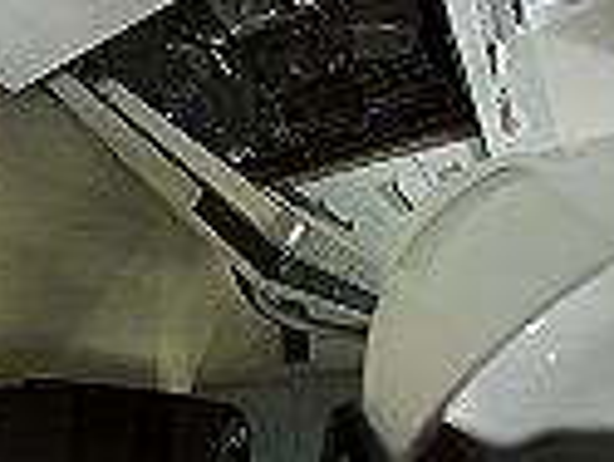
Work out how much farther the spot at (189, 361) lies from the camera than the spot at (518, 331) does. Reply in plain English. Just about 1.070 m.
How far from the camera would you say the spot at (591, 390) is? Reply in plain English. About 0.202 m from the camera.
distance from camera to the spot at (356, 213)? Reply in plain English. 1.472 m.
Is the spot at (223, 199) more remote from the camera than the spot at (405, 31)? No.
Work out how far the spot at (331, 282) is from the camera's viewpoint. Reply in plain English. Depth: 0.559 m.
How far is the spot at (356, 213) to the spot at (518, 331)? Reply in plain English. ~1.332 m
